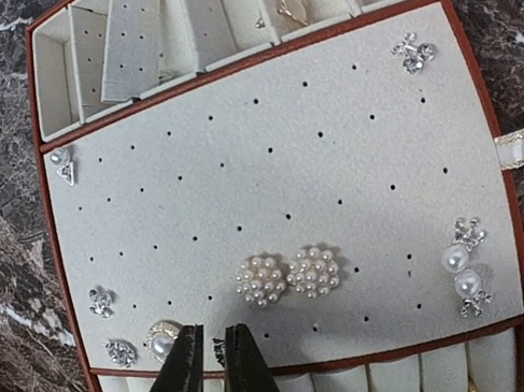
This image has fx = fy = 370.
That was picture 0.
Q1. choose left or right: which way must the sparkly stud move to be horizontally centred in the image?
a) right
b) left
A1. b)

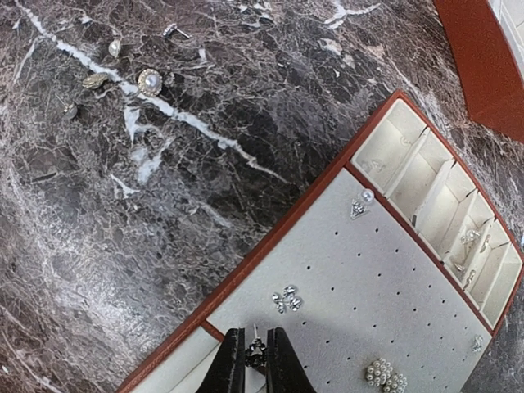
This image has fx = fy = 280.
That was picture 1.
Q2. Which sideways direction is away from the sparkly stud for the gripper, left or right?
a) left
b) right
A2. b)

